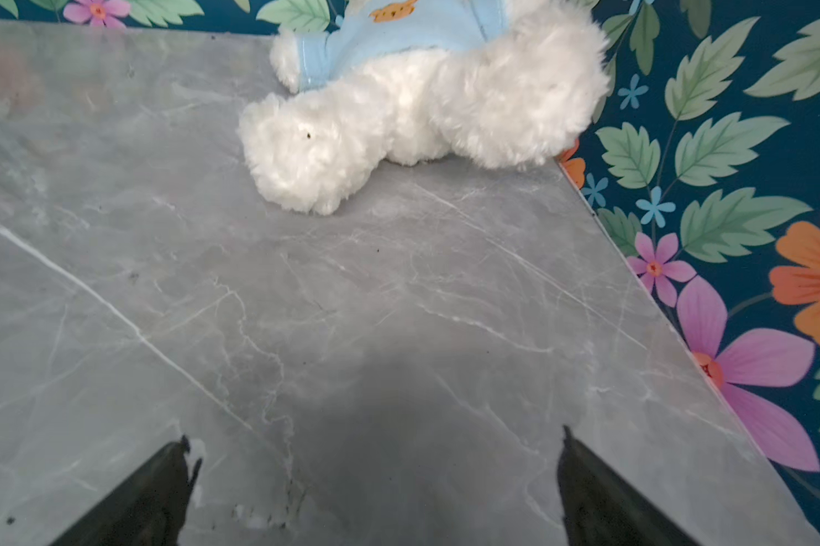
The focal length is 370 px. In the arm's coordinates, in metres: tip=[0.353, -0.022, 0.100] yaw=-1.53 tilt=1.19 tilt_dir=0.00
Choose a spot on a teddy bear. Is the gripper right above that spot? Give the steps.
Teddy bear: pixel (453, 67)
Going straight down, the gripper lands at: (339, 520)
Offset right in the image ≈ 0.048 m
Offset up in the image ≈ 0.186 m
Image right, in the arm's axes = (cos(yaw), sin(yaw)) = (cos(-1.53), sin(-1.53)) = (0.041, -0.999)
Image up, in the arm's axes = (-sin(yaw), cos(yaw)) = (0.999, 0.041)
Move = offset right × image right + offset up × image up = 0.048 × (0.041, -0.999) + 0.186 × (0.999, 0.041) = (0.188, -0.040) m
New position = tip + move = (0.353, -0.022) + (0.188, -0.040) = (0.541, -0.062) m
Length of the move = √(0.188² + (-0.040)²) = 0.192 m
Lined up (within 0.02 m)? 0.192 ≥ 0.02, so no
